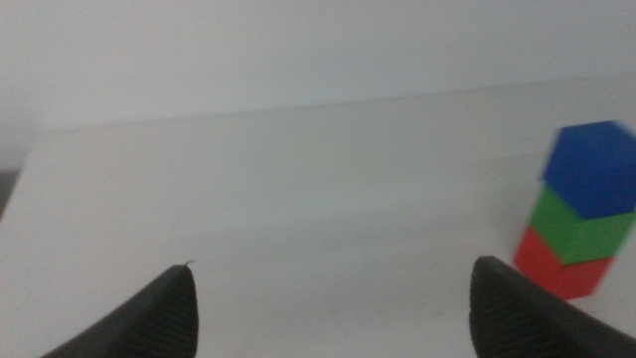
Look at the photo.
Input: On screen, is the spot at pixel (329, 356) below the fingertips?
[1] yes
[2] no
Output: 1
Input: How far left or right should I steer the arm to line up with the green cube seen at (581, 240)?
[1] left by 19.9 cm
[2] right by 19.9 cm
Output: 2
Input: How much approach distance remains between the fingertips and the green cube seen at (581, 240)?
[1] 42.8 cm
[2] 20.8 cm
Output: 2
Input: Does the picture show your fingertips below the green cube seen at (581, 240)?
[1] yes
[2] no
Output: 1
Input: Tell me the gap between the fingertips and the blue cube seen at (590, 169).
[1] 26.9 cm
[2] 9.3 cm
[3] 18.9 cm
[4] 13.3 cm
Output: 1
